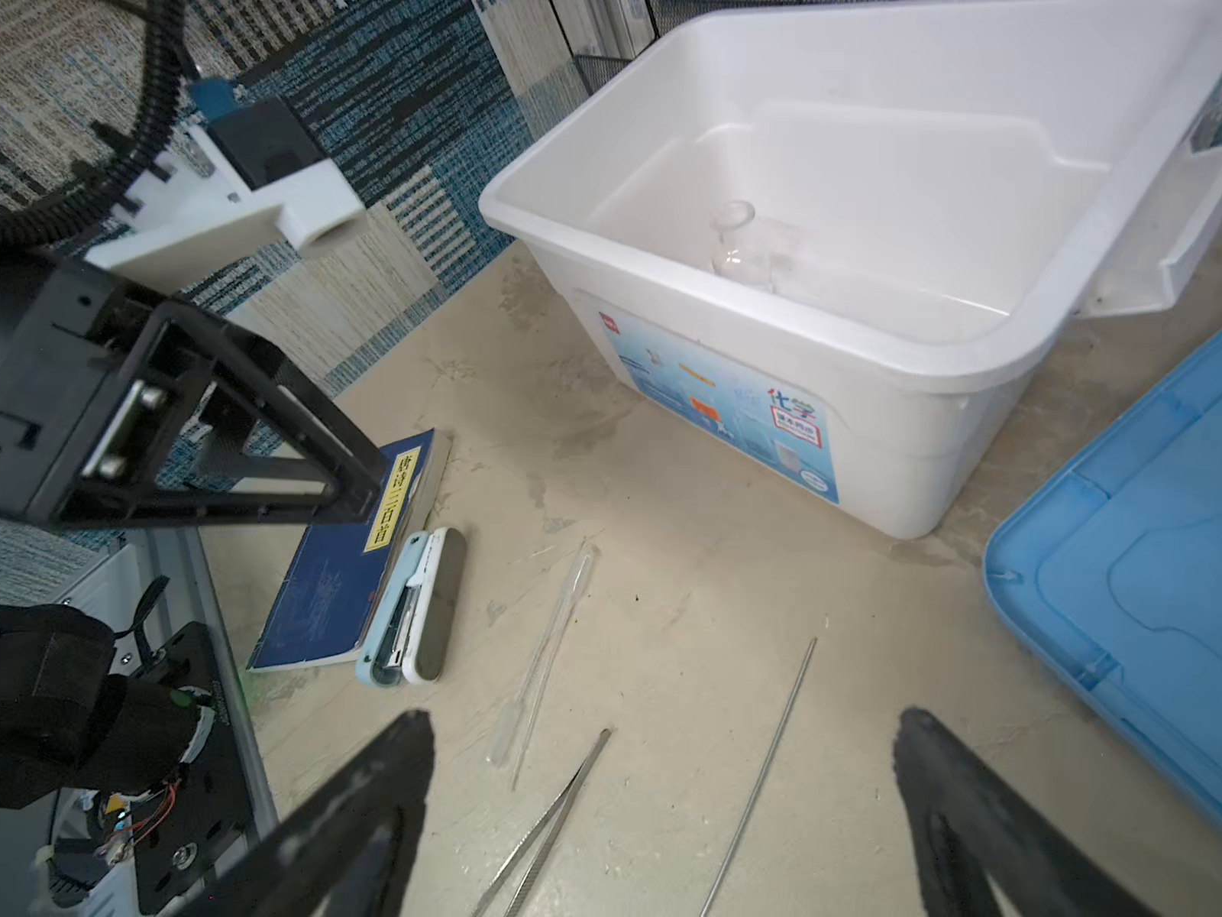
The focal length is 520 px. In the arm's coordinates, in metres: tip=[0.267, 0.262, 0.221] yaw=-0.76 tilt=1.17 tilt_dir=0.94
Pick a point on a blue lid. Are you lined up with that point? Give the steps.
Blue lid: at (1194, 571)
Where the gripper would land, going straight down: (782, 840)
Error right in the image ≈ 0.214 m
Error up in the image ≈ 0.093 m
Image right, in the arm's axes = (cos(yaw), sin(yaw)) = (cos(-0.76), sin(-0.76)) = (0.725, -0.689)
Image up, in the arm's axes = (-sin(yaw), cos(yaw)) = (0.689, 0.725)
Move = error right × image right + error up × image up = 0.214 × (0.725, -0.689) + 0.093 × (0.689, 0.725) = (0.219, -0.080) m
Goal = tip + move = (0.267, 0.262) + (0.219, -0.080) = (0.486, 0.182) m
Distance to move = √(0.219² + (-0.080)²) = 0.233 m
Lined up (within 0.02 m)? 0.233 ≥ 0.02, so no
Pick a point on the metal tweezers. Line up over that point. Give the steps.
Metal tweezers: at (558, 810)
Where the gripper would land, going straight down: (782, 840)
Error right in the image ≈ -0.121 m
Error up in the image ≈ 0.017 m
Image right, in the arm's axes = (cos(yaw), sin(yaw)) = (cos(-0.76), sin(-0.76)) = (0.725, -0.689)
Image up, in the arm's axes = (-sin(yaw), cos(yaw)) = (0.689, 0.725)
Move = error right × image right + error up × image up = -0.121 × (0.725, -0.689) + 0.017 × (0.689, 0.725) = (-0.076, 0.096) m
Goal = tip + move = (0.267, 0.262) + (-0.076, 0.096) = (0.191, 0.358) m
Distance to move = √((-0.076)² + 0.096²) = 0.122 m
Lined up before moving (within 0.02 m)? 0.122 ≥ 0.02, so no
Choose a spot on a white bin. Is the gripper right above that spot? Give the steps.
White bin: at (965, 144)
Where the gripper would land, going straight down: (782, 840)
Error right in the image ≈ 0.171 m
Error up in the image ≈ 0.313 m
Image right, in the arm's axes = (cos(yaw), sin(yaw)) = (cos(-0.76), sin(-0.76)) = (0.725, -0.689)
Image up, in the arm's axes = (-sin(yaw), cos(yaw)) = (0.689, 0.725)
Move = error right × image right + error up × image up = 0.171 × (0.725, -0.689) + 0.313 × (0.689, 0.725) = (0.340, 0.109) m
Goal = tip + move = (0.267, 0.262) + (0.340, 0.109) = (0.607, 0.371) m
Distance to move = √(0.340² + 0.109²) = 0.357 m
Lined up (within 0.02 m)? 0.357 ≥ 0.02, so no
